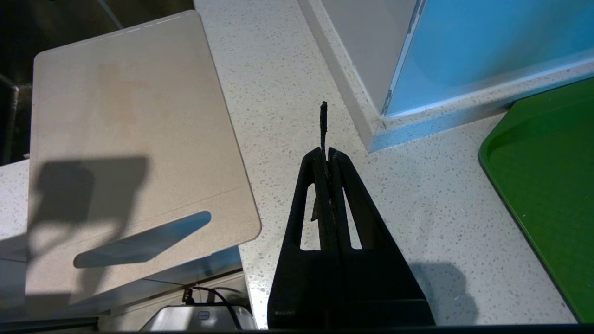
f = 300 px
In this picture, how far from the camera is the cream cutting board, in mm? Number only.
391
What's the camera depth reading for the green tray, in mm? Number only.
336
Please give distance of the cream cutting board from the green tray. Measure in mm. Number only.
513
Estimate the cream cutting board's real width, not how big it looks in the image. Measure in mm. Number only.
265
